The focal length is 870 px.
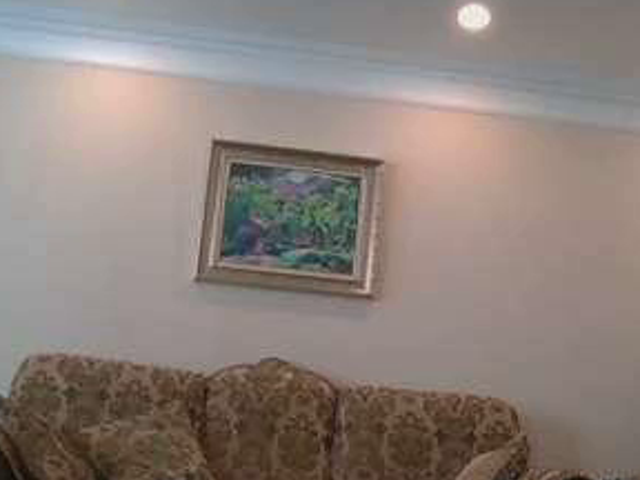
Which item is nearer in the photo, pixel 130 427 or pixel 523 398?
pixel 130 427

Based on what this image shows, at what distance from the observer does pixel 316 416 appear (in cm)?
328.3

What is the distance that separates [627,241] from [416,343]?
1072 millimetres

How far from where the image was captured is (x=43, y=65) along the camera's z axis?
3795 millimetres

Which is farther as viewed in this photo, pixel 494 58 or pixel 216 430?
pixel 494 58

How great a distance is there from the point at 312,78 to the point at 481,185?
877mm

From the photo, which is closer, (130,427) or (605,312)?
(130,427)

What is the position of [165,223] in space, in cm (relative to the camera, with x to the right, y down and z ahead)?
(-64.1, -6.5, 367.5)

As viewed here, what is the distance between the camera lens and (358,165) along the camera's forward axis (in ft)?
12.410

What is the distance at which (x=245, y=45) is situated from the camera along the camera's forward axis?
12.696 feet

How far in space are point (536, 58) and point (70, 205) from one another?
2.088m

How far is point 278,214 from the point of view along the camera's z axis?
371.5cm

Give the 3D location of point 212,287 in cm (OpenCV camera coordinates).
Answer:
(-44.3, 20.2, 362.8)

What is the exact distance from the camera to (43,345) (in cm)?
351.1

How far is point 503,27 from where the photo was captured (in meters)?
3.577

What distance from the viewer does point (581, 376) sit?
3658mm

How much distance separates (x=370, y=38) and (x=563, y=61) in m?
0.845

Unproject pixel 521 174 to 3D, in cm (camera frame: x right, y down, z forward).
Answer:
(89.6, -28.9, 385.8)

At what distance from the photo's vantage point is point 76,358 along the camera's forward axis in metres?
3.281

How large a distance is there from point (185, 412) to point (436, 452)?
94.9 cm

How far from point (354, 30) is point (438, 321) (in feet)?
4.187
